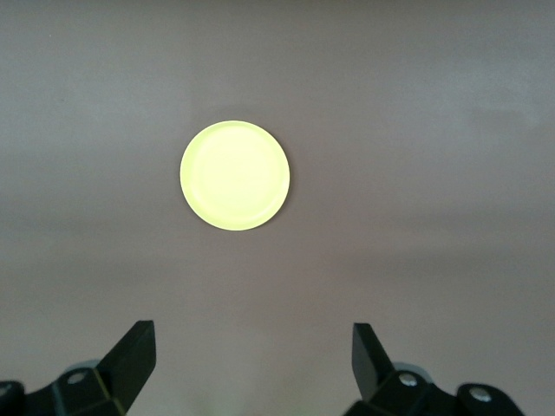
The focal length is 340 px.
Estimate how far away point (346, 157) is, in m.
0.573
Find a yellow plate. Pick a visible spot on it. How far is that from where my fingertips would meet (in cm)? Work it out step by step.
Where the fingertips would meet: pixel (257, 331), depth ≈ 16.4 cm
Yellow plate: pixel (235, 176), depth ≈ 57.9 cm
Ahead = object depth − fingertip depth = 57.9 − 16.4 = 41.5 cm
Right of the fingertips ≈ -6.5 cm
Down from the fingertips ≈ -11.7 cm
Total distance = √(ahead² + right² + down²) = √(41.5² + (-6.5)² + (-11.7)²) = 43.6 cm
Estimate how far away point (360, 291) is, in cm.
61.6
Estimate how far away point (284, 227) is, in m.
0.599
